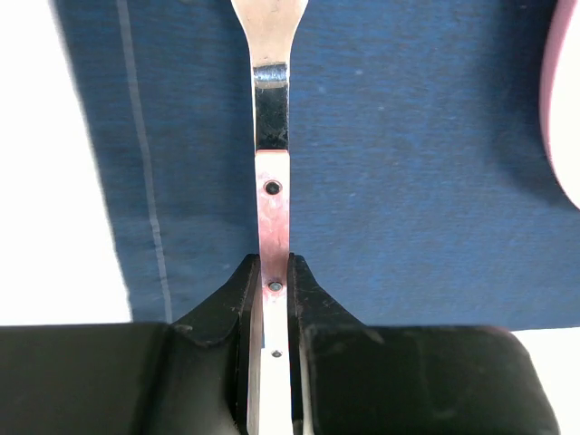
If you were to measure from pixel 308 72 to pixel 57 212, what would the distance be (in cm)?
11.8

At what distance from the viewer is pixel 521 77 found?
0.139 metres

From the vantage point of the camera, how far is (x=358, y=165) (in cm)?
15.2

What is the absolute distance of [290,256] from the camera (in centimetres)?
13.6

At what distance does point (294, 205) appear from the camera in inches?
6.29

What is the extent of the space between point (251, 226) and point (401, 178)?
0.071 m

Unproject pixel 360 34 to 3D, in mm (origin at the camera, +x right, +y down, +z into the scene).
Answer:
(23, -65, 122)

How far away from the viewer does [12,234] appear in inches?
5.99

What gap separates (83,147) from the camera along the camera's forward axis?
0.438 feet

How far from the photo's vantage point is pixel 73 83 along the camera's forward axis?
0.395 ft

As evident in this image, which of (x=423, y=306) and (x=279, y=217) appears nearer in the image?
(x=279, y=217)

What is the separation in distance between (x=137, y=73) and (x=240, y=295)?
0.084m

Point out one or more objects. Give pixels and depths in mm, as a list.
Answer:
- pink-handled utensil (272, 195): 123 mm
- placemat (407, 182): 161 mm

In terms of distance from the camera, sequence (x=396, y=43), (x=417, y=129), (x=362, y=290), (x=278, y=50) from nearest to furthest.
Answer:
(x=278, y=50), (x=396, y=43), (x=417, y=129), (x=362, y=290)

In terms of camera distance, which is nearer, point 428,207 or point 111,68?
point 111,68

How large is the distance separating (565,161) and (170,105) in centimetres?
15.2

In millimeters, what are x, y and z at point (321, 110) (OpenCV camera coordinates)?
(11, -43, 136)

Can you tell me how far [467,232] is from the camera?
18.4cm
